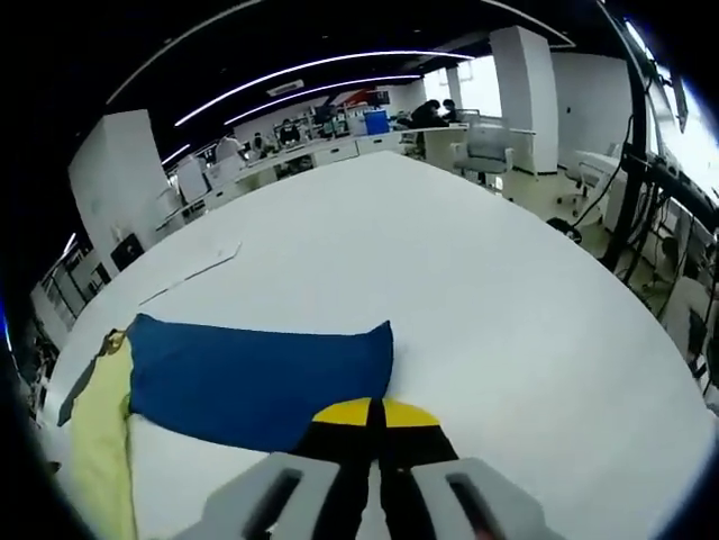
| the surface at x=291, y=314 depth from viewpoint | 196mm |
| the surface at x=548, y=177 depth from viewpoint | 2639mm |
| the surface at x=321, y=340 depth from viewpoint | 167mm |
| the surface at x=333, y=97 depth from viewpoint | 4389mm |
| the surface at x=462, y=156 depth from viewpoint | 2043mm |
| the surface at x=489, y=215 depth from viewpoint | 263mm |
